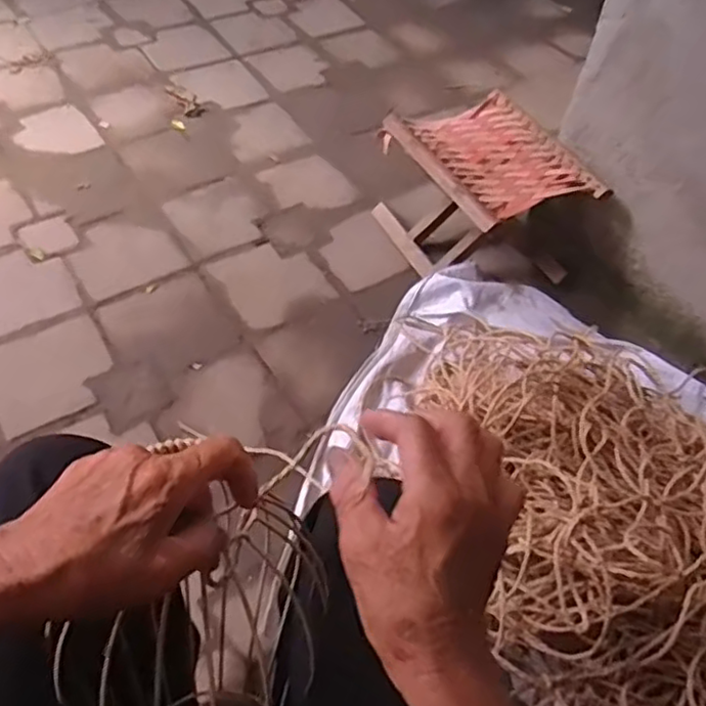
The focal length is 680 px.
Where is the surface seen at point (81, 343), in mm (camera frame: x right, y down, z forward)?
(-455, -16, 1144)

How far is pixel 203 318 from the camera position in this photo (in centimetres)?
120.7

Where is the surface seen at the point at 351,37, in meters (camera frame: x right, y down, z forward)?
(-0.004, -0.879, 1.903)

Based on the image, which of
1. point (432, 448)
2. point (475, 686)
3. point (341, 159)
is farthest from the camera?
point (341, 159)

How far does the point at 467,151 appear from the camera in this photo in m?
1.18

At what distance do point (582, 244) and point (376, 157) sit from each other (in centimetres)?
49.5

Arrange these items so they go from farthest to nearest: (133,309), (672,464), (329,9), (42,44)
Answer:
(329,9) → (42,44) → (133,309) → (672,464)

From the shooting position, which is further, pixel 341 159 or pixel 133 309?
pixel 341 159

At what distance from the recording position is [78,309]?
3.917 feet

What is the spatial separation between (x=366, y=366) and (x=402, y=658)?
2.769 ft

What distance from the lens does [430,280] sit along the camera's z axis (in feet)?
4.11

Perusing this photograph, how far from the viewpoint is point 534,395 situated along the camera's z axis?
97.9cm

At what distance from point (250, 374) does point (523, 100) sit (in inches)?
44.18

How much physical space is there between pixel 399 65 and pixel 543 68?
1.385 feet

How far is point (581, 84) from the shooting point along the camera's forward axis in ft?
3.83

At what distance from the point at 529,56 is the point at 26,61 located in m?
1.33

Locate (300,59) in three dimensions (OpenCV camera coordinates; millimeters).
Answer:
(-139, -772, 1801)

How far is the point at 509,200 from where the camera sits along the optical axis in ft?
3.65

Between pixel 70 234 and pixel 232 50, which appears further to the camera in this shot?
pixel 232 50

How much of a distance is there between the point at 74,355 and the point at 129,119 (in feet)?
2.29

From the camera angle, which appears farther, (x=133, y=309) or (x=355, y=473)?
(x=133, y=309)

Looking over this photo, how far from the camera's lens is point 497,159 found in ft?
3.89

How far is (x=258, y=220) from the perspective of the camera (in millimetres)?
1391
